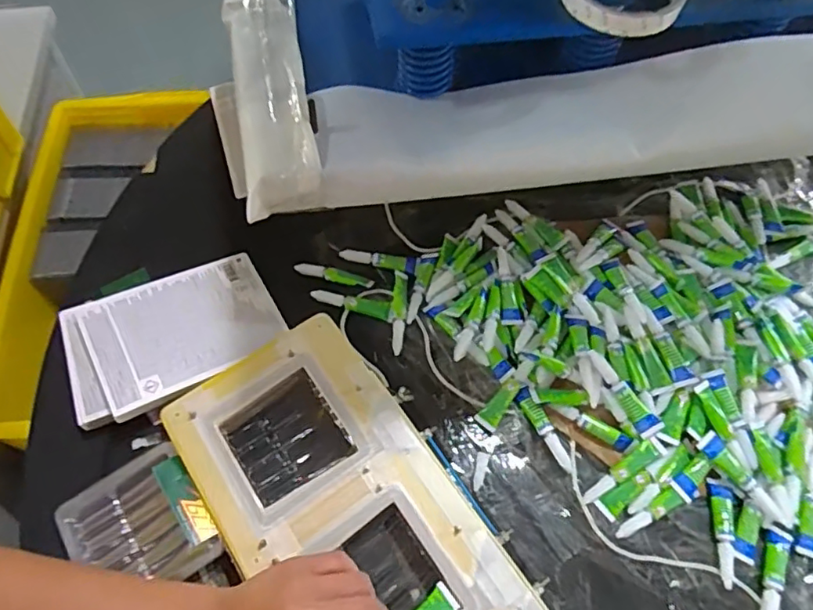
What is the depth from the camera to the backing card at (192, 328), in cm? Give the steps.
Edges: (93, 370), (274, 301)
True span across the view ≈ 18.1 cm
Apparent span = √((274 - 93)² + (370 - 301)²) = 194 px
Focal length ≈ 580 px
Depth = focal length × true span / apparent span = 580 × 18.1 / 194 = 54.1 cm
